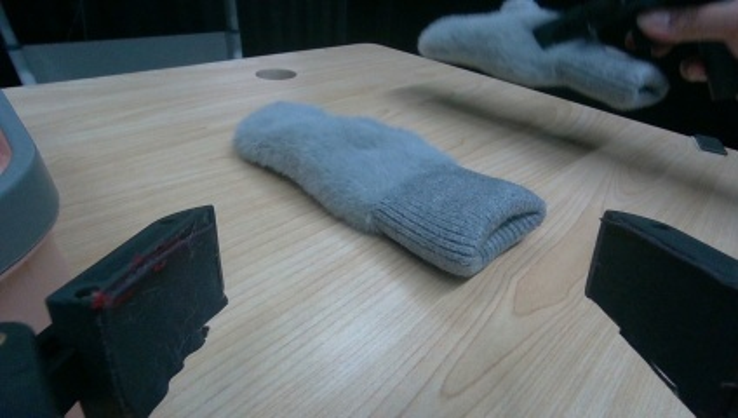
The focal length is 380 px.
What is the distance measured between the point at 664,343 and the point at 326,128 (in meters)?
0.225

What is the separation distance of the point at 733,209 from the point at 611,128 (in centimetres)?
15.4

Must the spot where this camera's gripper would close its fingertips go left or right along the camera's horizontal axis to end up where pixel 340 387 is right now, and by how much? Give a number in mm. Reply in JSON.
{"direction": "left", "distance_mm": 21}

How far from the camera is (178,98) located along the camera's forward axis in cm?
38.0

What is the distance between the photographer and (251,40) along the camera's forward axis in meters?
1.531

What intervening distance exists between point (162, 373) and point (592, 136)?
1.382ft

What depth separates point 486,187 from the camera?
0.667ft

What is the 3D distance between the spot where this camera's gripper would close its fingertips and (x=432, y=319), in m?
0.075

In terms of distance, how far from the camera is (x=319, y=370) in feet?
0.485

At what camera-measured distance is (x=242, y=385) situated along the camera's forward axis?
5.52 inches

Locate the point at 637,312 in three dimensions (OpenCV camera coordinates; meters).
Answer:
(0.056, 0.022, 0.079)

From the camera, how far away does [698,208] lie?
0.904 feet

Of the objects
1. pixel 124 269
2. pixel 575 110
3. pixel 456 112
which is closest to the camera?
pixel 124 269

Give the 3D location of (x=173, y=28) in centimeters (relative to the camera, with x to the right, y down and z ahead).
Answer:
(-76.0, -70.0, 145.4)

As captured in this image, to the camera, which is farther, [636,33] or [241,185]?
[636,33]

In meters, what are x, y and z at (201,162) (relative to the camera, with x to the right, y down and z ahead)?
(-0.123, -0.034, 0.276)

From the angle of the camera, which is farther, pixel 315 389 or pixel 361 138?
pixel 361 138

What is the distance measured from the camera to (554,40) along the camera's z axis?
0.314 meters

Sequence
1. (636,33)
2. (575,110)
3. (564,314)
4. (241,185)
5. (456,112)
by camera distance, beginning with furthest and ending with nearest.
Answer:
(575,110)
(456,112)
(636,33)
(241,185)
(564,314)

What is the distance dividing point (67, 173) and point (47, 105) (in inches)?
5.78

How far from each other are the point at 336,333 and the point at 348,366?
0.65 inches

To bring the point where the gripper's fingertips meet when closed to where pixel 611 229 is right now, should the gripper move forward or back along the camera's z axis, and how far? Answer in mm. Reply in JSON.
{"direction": "back", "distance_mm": 30}

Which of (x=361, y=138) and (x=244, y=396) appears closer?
(x=244, y=396)

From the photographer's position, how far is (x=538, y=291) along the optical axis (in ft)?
0.630

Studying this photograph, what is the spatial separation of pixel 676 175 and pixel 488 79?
275mm

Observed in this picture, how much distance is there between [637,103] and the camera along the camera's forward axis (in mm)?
288

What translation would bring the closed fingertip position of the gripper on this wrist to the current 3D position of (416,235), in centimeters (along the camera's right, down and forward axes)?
(1.5, 0.6, 7.9)
